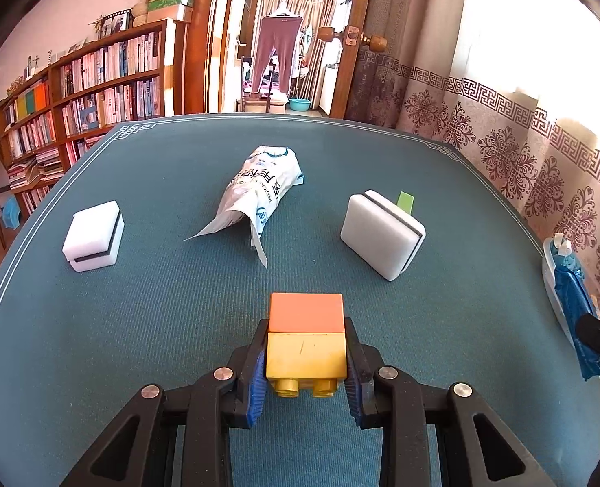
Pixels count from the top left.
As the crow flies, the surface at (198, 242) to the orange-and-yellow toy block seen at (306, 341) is 5.1 inches.
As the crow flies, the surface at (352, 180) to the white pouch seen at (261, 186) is 5.9 inches.
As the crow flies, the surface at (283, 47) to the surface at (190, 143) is 94.3 inches.
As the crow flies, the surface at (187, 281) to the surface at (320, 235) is 4.4 inches.
